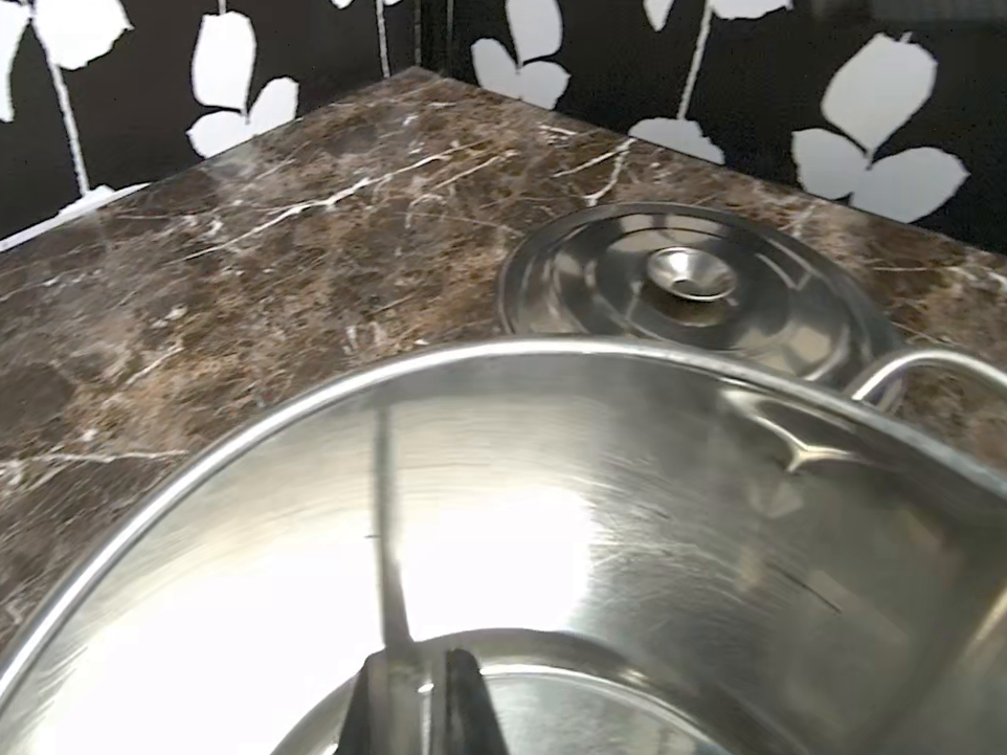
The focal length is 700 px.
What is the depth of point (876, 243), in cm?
55.6
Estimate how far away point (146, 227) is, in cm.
58.1
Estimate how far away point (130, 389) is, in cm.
43.5
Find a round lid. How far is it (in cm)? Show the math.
Position in the image: (687, 275)
Edge pixels: (512, 253), (886, 318)
Size in pixels = √((886 - 512)² + (318 - 253)²) = 380 px
True size ≈ 26.0 cm
Distance = focal length · true size / size in pixels = 700 · 26.0 / 380 = 47.9 cm
